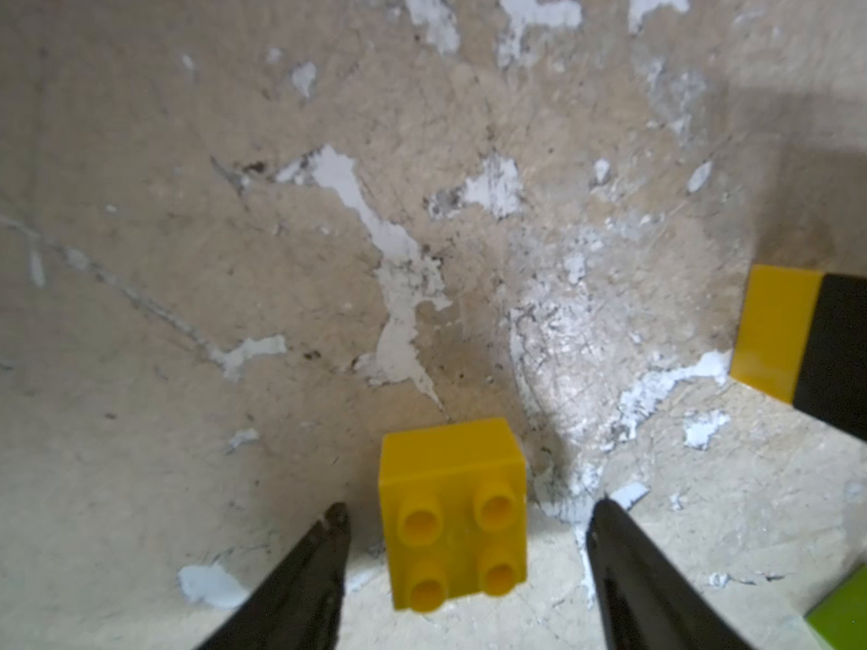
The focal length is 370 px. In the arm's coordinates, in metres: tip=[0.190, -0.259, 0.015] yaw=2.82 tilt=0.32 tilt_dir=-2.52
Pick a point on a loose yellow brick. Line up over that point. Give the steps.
Loose yellow brick: at (451, 516)
Where the gripper would land: (478, 523)
Error right in the picture: about -0.008 m
Error up in the picture: about 0.014 m
Picture right, in the arm's axes = (cos(yaw), sin(yaw)) = (cos(2.82), sin(2.82)) = (-0.949, 0.316)
Picture up, in the arm's axes = (-sin(yaw), cos(yaw)) = (-0.316, -0.949)
Move = error right * picture right + error up * picture up = -0.008 * (-0.949, 0.316) + 0.014 * (-0.316, -0.949) = (0.003, -0.016) m
Target = tip + move = (0.190, -0.259) + (0.003, -0.016) = (0.193, -0.275) m
Length of the move = sqrt(0.003^2 + (-0.016)^2) = 0.016 m
Lined up before moving (within 0.02 m)? 0.016 < 0.02, so yes
